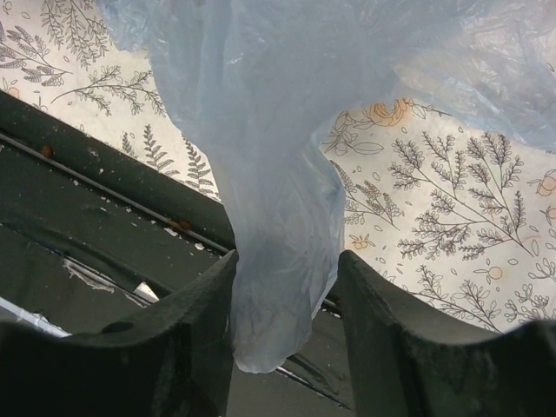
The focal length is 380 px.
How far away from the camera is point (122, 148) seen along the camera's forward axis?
0.296m

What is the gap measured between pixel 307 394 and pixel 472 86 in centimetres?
24.9

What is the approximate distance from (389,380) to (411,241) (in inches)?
7.97

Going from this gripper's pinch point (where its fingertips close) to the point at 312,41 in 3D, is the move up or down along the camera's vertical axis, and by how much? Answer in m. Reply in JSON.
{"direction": "up", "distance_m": 0.126}

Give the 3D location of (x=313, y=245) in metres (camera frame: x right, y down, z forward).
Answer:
(0.015, 0.015, 0.156)

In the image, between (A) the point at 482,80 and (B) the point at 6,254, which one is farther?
(B) the point at 6,254

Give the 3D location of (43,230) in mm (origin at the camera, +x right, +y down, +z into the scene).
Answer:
(-192, 18, 313)

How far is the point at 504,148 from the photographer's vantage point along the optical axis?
24.7cm

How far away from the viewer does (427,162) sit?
0.256 meters

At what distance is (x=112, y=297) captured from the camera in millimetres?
305

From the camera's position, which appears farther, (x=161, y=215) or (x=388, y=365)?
(x=161, y=215)

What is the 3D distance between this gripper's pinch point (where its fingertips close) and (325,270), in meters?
0.018

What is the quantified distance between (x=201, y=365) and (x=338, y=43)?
0.701 ft

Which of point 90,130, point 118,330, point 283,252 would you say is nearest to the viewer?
point 118,330

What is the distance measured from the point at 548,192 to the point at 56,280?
1.237ft

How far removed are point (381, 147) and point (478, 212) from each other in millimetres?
80

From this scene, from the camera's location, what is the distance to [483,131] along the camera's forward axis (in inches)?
9.76

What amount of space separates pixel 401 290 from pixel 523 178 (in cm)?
20.3

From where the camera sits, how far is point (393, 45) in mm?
237

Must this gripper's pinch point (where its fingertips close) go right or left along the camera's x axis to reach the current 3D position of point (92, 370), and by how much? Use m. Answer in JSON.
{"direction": "left", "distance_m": 0.028}

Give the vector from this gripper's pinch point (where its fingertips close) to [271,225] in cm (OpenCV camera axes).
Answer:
(-0.8, -1.3, 0.8)

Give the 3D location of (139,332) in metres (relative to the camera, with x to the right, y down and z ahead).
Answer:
(-0.026, 0.023, 0.071)

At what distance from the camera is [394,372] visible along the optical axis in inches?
2.75

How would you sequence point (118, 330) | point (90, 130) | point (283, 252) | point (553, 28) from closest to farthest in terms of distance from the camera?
point (118, 330) < point (283, 252) < point (553, 28) < point (90, 130)

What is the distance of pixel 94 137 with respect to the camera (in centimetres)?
30.0

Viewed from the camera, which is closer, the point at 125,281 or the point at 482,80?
the point at 482,80

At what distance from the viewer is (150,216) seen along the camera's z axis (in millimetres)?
300
